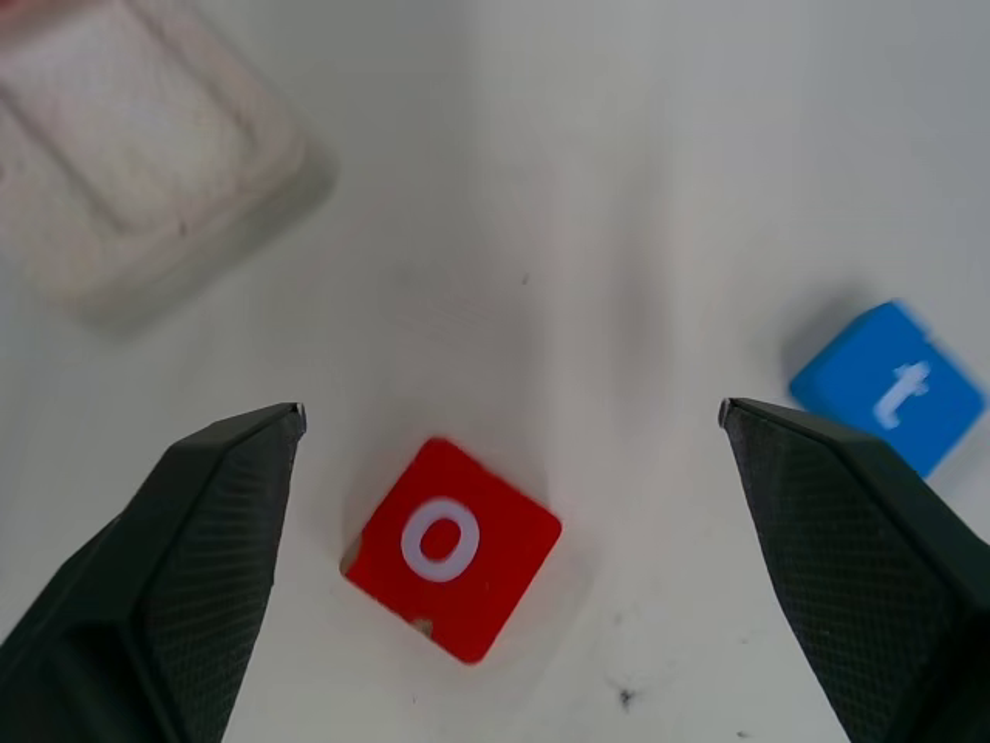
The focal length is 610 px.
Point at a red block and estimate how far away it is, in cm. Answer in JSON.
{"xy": [455, 542], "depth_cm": 11.8}
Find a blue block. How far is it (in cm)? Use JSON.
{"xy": [882, 380], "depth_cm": 12.5}
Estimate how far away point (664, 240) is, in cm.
14.4
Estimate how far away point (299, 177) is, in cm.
13.4
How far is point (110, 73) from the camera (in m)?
0.135
